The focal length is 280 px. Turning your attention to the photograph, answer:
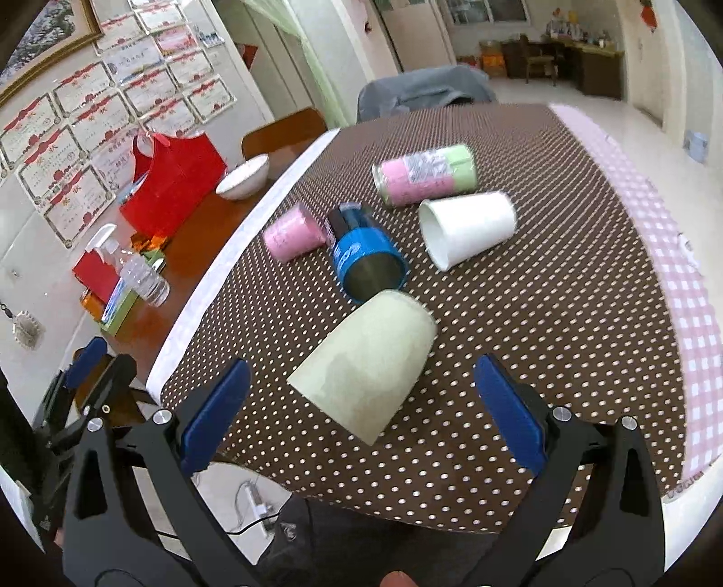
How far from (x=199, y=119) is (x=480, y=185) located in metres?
1.277

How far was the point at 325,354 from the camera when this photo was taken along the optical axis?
0.180 metres

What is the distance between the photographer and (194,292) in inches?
17.21

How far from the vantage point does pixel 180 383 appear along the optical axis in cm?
30.8

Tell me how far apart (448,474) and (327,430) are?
0.107 metres

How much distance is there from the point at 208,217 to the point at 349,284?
25.02 inches

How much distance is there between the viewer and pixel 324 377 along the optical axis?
0.546 ft

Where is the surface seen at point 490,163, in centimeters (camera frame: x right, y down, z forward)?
(20.3, -18.4, 38.3)

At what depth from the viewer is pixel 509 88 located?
2.663 m

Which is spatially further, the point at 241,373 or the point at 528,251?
the point at 528,251

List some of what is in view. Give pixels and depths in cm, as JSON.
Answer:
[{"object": "white cup", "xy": [468, 226], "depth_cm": 24.2}, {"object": "pale green cup", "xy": [366, 366], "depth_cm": 17.2}, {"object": "dotted brown tablecloth", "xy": [542, 339], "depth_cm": 19.9}, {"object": "small pink cup", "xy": [294, 235], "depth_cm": 35.1}]

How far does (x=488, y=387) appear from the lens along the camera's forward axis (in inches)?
3.85

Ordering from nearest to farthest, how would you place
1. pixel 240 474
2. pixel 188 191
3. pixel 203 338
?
pixel 203 338 < pixel 188 191 < pixel 240 474

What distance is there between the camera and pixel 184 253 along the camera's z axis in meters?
0.605

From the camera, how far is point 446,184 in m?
0.328

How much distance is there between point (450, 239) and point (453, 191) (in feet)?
0.433

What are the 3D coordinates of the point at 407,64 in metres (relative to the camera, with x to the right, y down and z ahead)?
(0.590, -2.838, 2.845)

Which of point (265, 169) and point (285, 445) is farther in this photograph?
point (265, 169)
